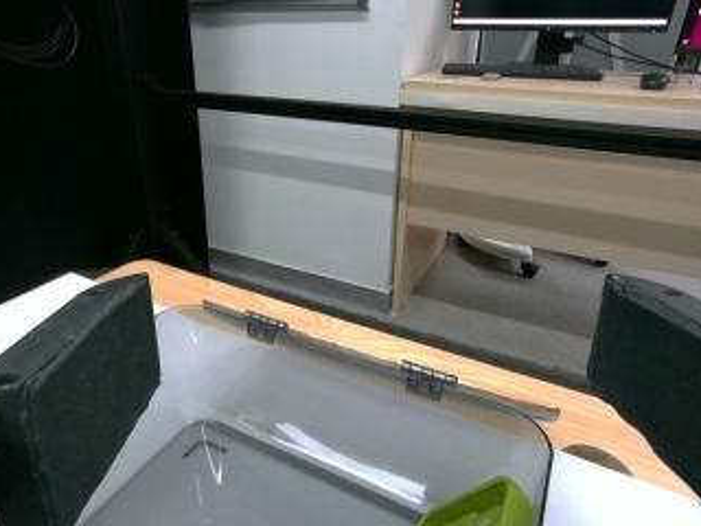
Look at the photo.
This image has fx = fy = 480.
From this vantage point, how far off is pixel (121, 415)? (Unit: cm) 8 centimetres
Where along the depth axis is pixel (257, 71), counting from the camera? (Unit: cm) 141 centimetres
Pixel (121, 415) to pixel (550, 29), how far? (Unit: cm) 165 centimetres
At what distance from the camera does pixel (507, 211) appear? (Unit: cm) 133 centimetres
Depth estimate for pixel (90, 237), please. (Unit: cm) 142 centimetres
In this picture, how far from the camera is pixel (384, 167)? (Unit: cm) 140 centimetres
